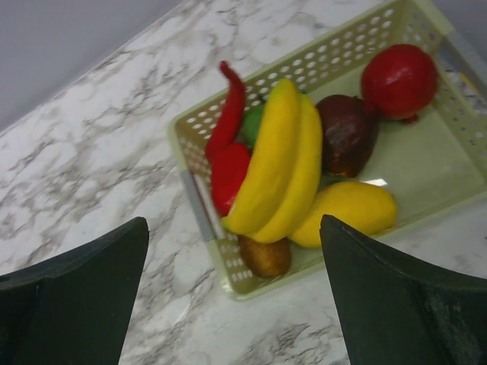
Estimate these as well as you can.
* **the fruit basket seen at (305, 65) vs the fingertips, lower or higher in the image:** Higher
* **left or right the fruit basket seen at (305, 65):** Right
